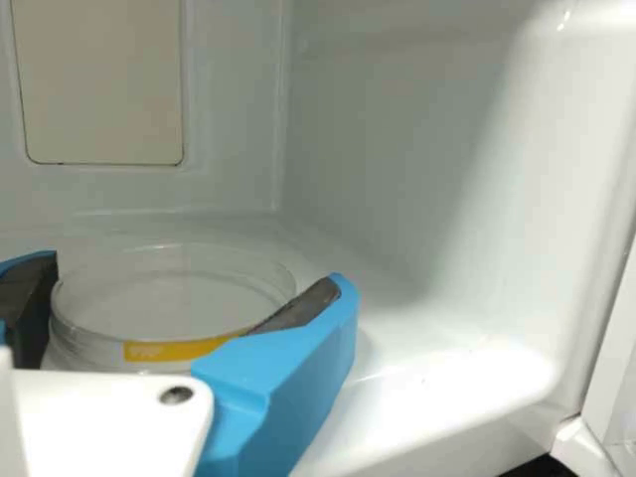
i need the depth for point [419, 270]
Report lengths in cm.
23.0
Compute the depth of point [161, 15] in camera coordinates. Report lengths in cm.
28.2
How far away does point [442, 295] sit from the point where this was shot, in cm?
21.7
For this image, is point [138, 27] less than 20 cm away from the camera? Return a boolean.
False
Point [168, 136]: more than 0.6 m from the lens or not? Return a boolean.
False
